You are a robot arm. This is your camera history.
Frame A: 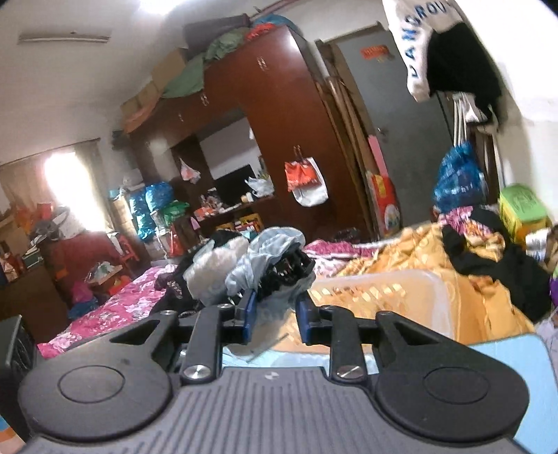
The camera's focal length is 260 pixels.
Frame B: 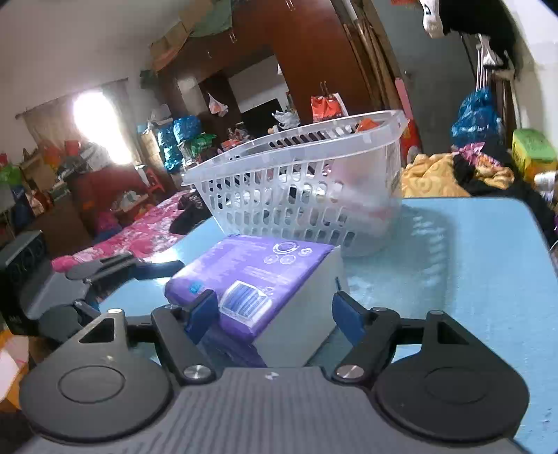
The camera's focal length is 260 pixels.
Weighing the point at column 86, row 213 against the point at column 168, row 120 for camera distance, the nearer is the point at column 86, row 213.
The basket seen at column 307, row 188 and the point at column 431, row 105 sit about 2.5 metres from each other.
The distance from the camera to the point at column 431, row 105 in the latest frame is 1.9 metres.
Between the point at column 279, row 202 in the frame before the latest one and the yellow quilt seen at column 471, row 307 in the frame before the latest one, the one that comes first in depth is the yellow quilt seen at column 471, row 307 in the frame before the latest one.
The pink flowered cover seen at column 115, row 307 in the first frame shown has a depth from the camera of 1.4 metres.
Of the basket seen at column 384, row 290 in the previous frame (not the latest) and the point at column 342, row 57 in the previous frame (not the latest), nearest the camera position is the basket seen at column 384, row 290 in the previous frame (not the latest).
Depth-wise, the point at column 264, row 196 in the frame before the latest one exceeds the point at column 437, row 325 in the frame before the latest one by 2.5 metres.
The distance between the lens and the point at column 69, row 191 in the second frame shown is 2.2 metres.
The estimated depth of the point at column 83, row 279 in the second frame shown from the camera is 0.2 metres.
